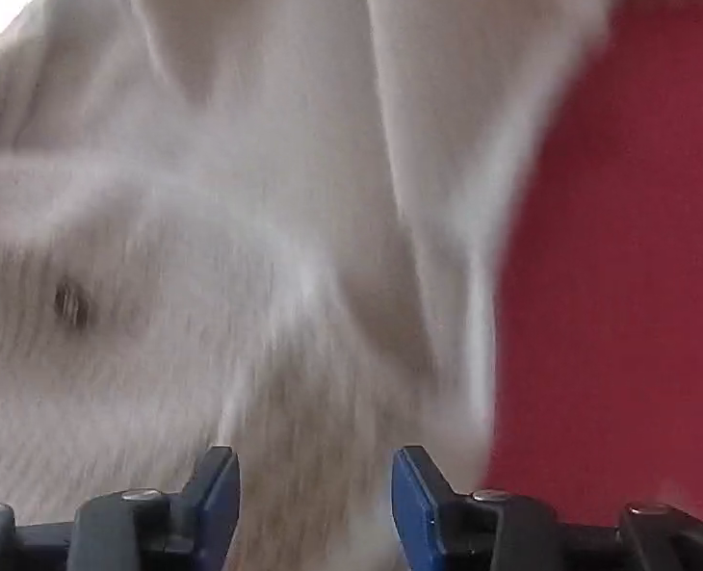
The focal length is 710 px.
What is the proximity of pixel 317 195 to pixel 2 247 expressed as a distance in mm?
274

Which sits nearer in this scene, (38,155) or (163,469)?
(163,469)

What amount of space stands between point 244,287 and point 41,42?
0.38 m

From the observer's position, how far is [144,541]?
9.1 cm

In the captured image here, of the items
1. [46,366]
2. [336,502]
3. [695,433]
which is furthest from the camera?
[46,366]

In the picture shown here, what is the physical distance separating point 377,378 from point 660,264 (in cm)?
11.2

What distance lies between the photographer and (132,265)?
14.59 inches

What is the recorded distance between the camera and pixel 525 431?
243 mm

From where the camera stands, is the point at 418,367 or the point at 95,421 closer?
the point at 418,367

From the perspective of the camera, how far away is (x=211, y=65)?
1.362ft

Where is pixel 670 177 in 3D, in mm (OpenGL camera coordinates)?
(122, 41, -252)

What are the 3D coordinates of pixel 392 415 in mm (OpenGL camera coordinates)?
(15, -47, -256)

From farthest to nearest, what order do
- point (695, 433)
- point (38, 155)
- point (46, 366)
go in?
1. point (38, 155)
2. point (46, 366)
3. point (695, 433)

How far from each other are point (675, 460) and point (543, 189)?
4.80 inches

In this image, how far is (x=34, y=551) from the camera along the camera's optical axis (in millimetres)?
87

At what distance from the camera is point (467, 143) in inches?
10.85

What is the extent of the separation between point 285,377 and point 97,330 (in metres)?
0.15

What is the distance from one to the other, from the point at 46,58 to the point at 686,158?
1.642 ft

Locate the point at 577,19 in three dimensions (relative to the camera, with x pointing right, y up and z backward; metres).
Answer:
(0.095, 0.110, -0.274)

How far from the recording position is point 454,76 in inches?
10.90

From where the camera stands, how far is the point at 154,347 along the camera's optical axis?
334mm

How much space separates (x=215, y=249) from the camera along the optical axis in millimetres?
337

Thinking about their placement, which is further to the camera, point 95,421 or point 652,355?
point 95,421
